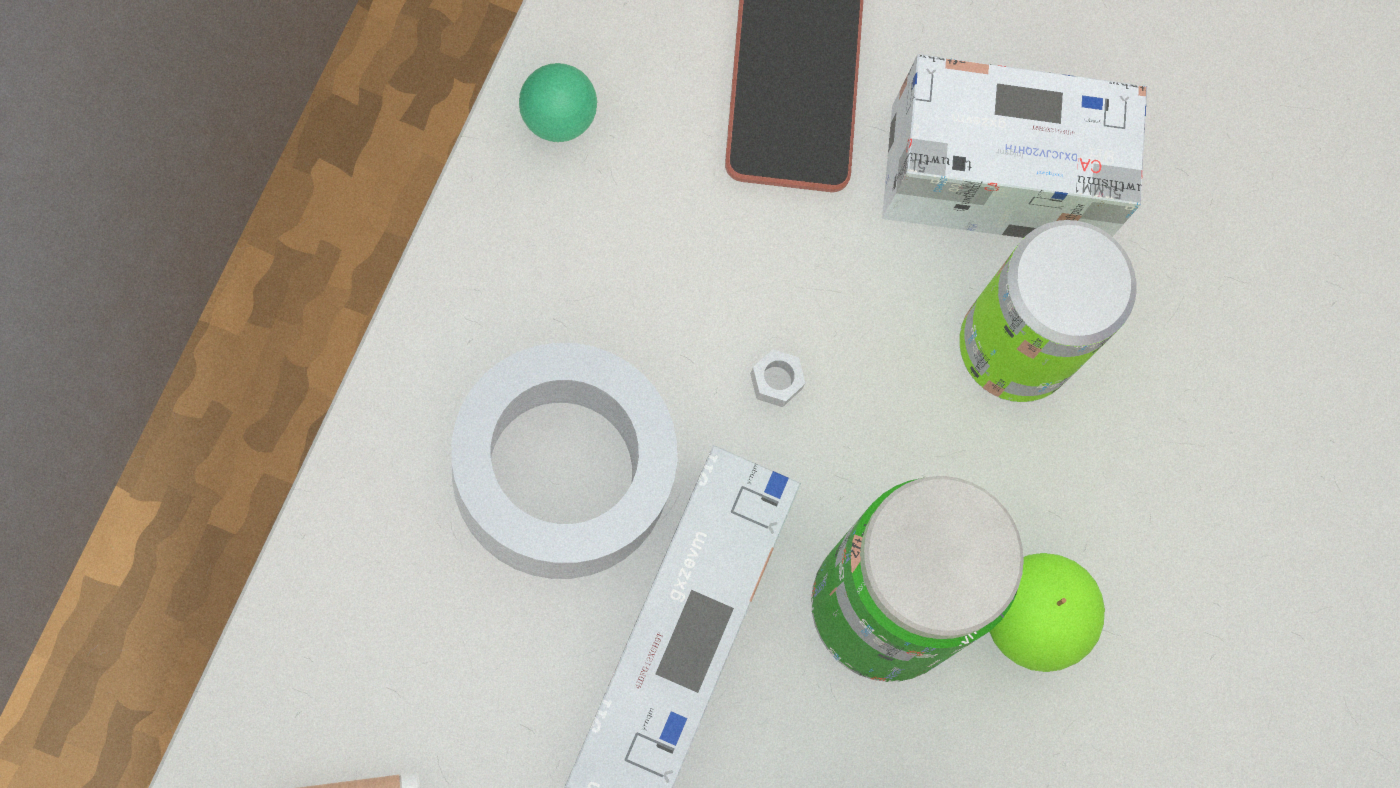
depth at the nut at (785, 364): 120.0 cm
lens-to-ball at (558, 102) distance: 119.1 cm
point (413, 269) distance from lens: 120.2 cm
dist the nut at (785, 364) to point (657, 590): 15.3 cm
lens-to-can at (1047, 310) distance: 110.3 cm
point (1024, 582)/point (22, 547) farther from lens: point (22, 547)
